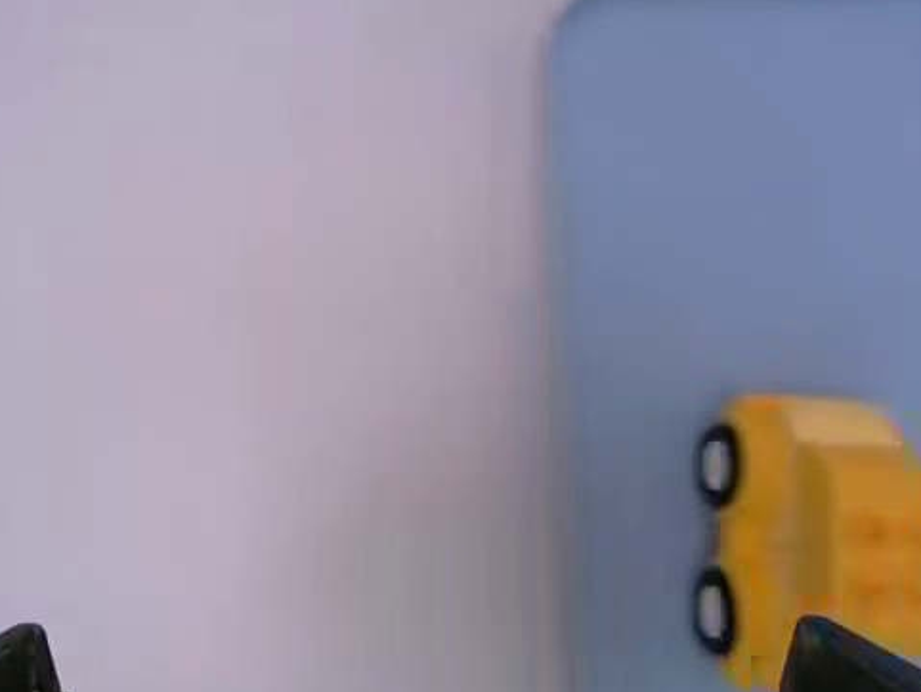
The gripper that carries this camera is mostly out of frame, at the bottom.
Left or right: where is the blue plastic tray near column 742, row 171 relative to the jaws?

right

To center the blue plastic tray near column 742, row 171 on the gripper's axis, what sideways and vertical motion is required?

118 mm right, then 25 mm up

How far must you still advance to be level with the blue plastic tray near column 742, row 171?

approx. 212 mm

